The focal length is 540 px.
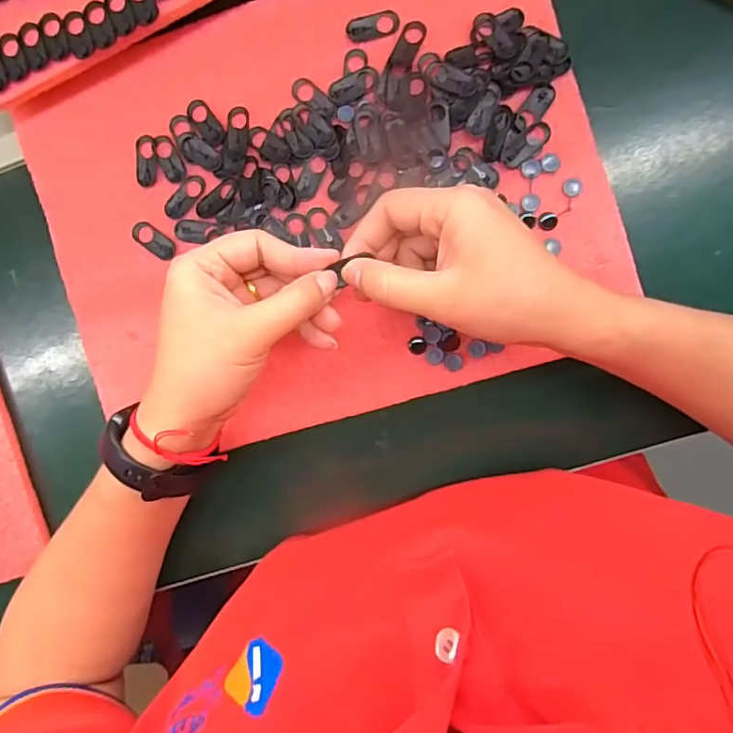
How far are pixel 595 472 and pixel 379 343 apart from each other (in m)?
0.175

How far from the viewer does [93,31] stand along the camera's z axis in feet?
0.935

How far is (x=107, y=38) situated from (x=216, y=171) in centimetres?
9.4

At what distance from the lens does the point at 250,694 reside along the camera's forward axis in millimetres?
227

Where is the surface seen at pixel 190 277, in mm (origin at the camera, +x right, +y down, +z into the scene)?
(-86, -44, 253)

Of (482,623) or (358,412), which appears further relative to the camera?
(358,412)

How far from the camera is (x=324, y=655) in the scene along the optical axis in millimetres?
231

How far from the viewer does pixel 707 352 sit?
26.8 centimetres

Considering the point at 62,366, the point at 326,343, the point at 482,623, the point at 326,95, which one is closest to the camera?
the point at 482,623

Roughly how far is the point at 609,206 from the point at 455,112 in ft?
0.351

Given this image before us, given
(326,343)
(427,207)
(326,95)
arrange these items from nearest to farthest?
1. (427,207)
2. (326,343)
3. (326,95)

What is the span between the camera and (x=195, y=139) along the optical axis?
0.319 m

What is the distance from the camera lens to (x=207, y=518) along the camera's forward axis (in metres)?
0.356

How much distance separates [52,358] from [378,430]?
22.4cm

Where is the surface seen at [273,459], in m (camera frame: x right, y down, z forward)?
(-0.061, 0.059, 0.351)

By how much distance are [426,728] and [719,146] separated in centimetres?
33.8

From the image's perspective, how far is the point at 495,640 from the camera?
0.218 metres

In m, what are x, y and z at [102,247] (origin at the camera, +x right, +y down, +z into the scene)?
(-0.171, -0.077, 0.330)

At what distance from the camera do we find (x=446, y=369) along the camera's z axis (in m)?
0.335

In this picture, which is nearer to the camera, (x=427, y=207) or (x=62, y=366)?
(x=427, y=207)

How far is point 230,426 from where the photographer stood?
0.340 m

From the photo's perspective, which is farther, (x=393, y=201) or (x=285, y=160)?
(x=285, y=160)

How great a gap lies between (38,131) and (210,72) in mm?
121
